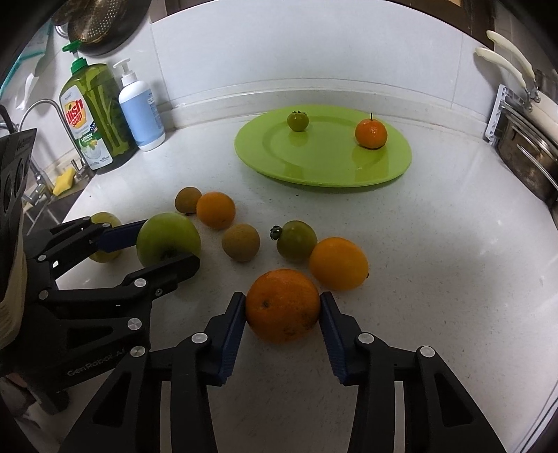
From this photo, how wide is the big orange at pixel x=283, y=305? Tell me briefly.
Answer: 3.9 centimeters, roughly.
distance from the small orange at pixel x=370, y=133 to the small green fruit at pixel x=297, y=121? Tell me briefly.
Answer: ~10.2 centimeters
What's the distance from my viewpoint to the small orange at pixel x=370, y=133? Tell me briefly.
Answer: 22.0 centimeters, roughly.
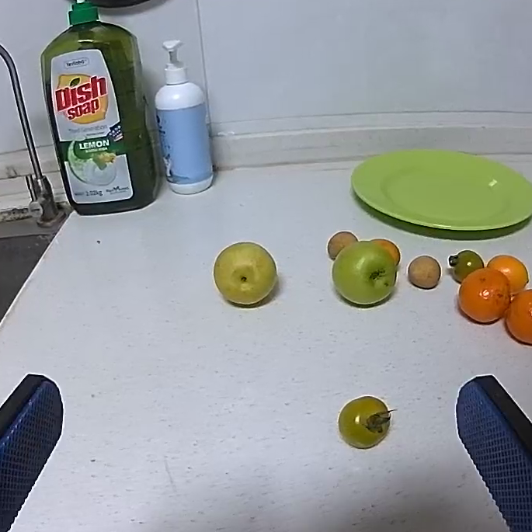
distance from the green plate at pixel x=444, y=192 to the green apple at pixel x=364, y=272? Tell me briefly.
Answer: ~24.9 centimeters
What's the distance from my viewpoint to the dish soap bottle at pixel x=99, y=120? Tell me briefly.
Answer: 50.3 centimeters, roughly.
